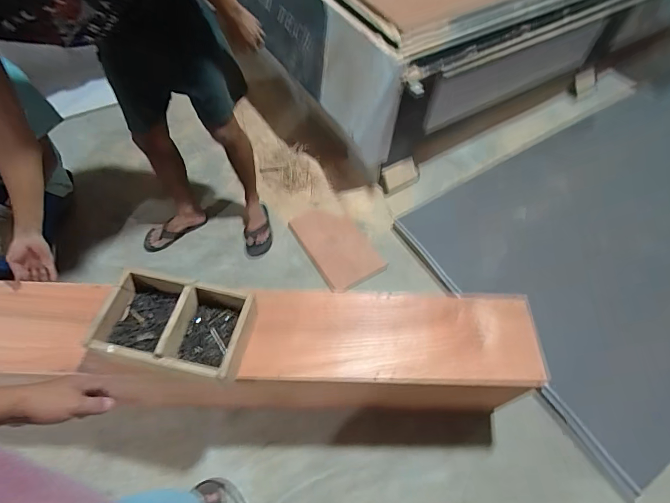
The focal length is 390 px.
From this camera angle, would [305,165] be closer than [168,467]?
No

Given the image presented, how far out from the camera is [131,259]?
1.617 metres

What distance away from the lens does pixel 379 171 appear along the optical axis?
6.036 feet

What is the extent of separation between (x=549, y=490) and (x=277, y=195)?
149.2 centimetres

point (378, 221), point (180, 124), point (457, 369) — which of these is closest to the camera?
point (457, 369)

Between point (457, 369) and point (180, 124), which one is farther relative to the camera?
point (180, 124)

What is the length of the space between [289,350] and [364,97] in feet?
3.636

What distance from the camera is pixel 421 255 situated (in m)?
1.699

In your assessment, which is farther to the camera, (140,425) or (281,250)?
(281,250)

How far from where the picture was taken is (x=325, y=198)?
1.802m

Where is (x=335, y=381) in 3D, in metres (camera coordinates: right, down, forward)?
(0.001, 0.334, 1.007)

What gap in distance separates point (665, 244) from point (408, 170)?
1.215 m

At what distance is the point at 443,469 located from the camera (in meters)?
1.241

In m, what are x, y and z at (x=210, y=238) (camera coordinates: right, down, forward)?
(-0.533, -0.056, 1.676)

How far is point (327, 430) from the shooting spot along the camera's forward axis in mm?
1334

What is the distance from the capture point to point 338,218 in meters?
1.780

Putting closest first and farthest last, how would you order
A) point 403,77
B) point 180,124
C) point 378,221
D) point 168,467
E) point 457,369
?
point 457,369 < point 168,467 < point 403,77 < point 180,124 < point 378,221

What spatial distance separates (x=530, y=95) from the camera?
7.961ft

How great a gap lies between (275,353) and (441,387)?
1.479ft

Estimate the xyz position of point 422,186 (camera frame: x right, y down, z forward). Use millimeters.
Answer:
(428, -319, 1898)

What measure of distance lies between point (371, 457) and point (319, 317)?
21.25 inches

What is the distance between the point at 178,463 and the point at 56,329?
0.533 m

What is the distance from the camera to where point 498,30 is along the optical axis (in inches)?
61.98
